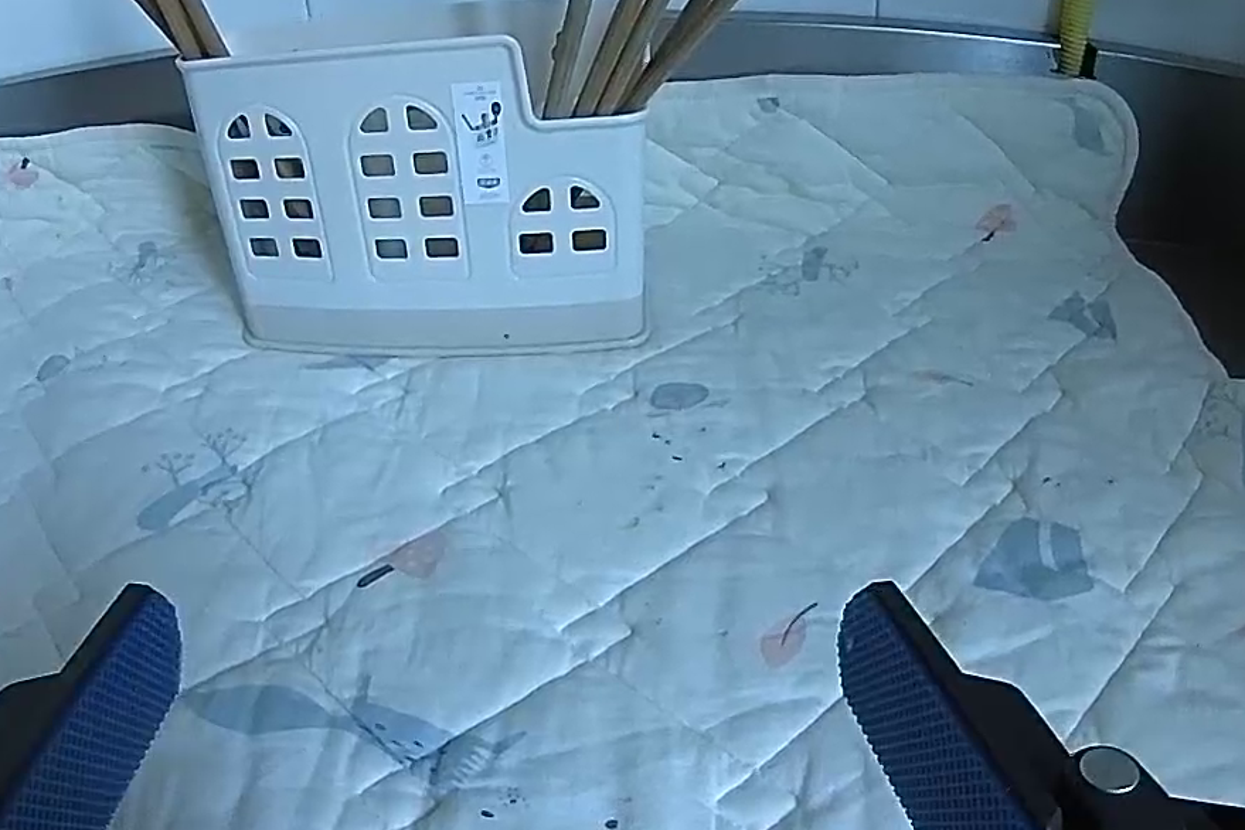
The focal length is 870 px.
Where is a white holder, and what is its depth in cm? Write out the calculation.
Pixel: (400, 200)
Endpoints: (211, 190), (642, 190)
Size in the image = 642 - 211 = 431 px
Real size ≈ 18.7 cm
Depth = focal length * real size / size in the image = 870 * 18.7 / 431 = 37.7 cm
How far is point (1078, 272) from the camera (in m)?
0.403
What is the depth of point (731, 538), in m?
0.283
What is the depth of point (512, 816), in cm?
20.6
